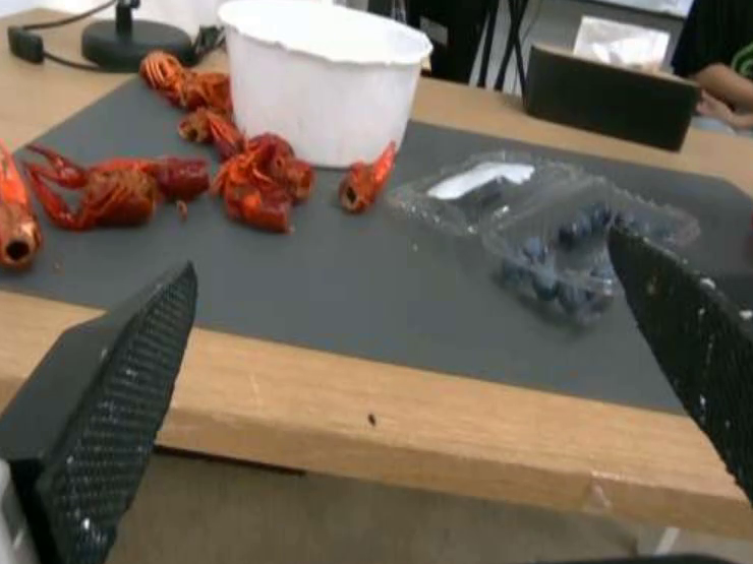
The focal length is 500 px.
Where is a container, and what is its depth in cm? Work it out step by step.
Location: (326, 75)
Endpoints: (230, 61), (411, 106)
Size in the image = √((411 - 230)² + (106 - 61)²) = 187 px
Real size ≈ 18.0 cm
Distance = focal length · real size / size in the image = 500 · 18.0 / 187 = 48.1 cm
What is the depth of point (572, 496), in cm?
24.4
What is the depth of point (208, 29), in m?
0.797
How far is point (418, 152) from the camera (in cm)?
56.2
